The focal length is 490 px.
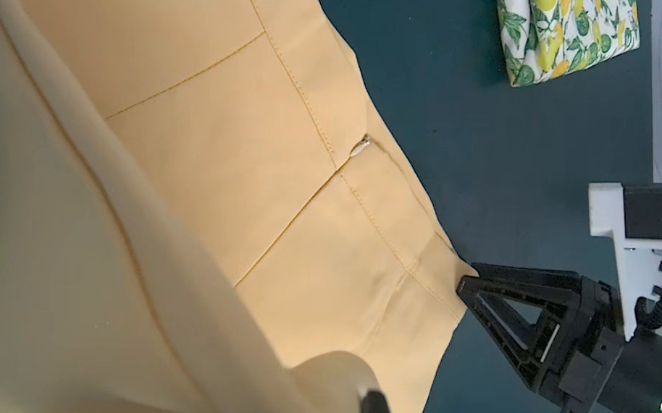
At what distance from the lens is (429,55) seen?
33.4 centimetres

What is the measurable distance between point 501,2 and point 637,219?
177 millimetres

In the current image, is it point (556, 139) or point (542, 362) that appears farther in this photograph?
point (556, 139)

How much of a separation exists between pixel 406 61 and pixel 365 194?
9.1 cm

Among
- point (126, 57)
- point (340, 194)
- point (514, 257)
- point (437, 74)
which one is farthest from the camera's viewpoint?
point (514, 257)

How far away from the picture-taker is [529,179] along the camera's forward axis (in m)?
0.429

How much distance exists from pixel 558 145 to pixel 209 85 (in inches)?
13.72

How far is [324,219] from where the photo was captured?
11.50 inches

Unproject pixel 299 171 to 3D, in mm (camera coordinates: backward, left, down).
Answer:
(-277, 18, -20)

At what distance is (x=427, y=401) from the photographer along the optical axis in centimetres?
38.2

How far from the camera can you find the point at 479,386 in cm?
42.1

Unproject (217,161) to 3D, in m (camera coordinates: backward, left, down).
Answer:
(-0.247, 0.057, -0.022)

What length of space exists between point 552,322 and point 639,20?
1.308 feet

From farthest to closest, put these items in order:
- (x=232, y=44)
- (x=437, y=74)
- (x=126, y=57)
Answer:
(x=437, y=74) → (x=232, y=44) → (x=126, y=57)

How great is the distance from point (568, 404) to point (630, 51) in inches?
15.43

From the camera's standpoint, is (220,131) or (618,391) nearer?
(220,131)

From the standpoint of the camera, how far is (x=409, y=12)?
316 millimetres

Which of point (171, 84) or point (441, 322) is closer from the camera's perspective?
point (171, 84)

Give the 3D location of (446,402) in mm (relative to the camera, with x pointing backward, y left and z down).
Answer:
(-397, -92, 142)

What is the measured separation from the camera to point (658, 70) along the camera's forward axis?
588mm

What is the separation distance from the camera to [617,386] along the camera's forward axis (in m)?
0.303

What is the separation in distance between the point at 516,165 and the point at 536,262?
0.096m

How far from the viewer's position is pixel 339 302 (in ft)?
1.003
